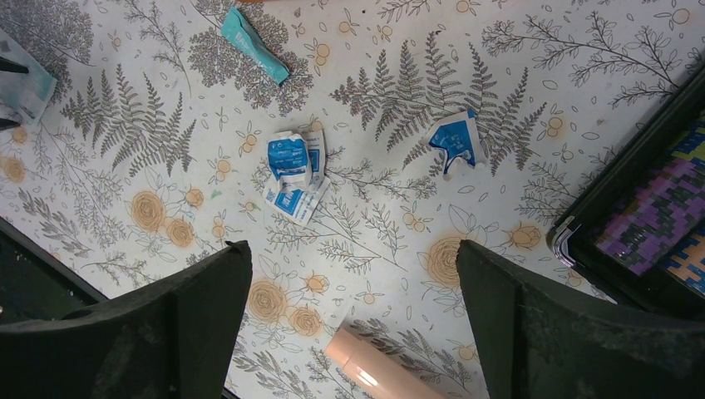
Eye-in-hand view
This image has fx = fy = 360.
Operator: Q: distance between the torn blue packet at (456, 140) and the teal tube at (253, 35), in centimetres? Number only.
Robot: 18.3
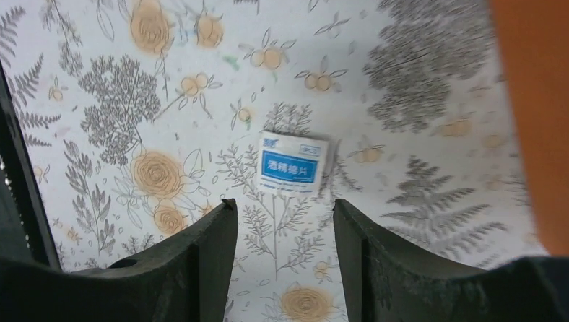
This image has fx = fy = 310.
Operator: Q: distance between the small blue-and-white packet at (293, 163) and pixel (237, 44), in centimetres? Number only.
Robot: 8.7
